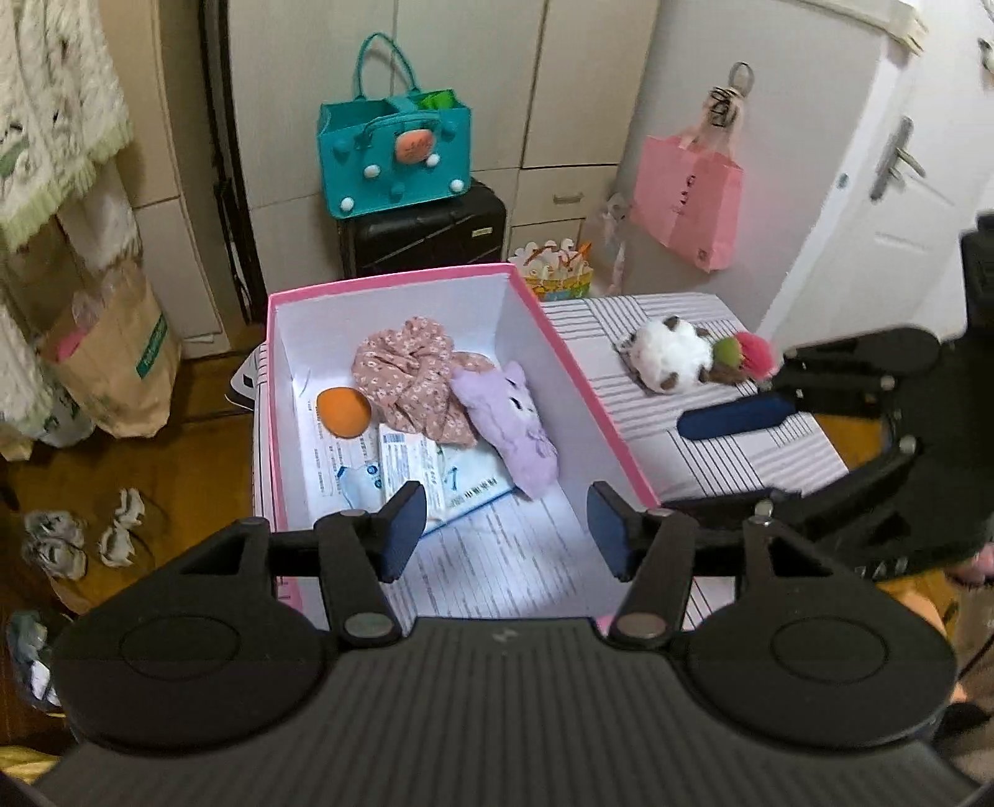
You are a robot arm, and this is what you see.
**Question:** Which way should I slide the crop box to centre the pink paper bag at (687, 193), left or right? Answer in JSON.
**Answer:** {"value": "right"}

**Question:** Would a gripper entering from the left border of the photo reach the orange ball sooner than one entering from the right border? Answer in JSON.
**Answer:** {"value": "yes"}

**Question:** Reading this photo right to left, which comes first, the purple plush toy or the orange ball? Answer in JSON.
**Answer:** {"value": "the purple plush toy"}

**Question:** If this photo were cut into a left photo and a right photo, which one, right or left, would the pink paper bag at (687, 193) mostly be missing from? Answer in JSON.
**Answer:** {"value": "left"}

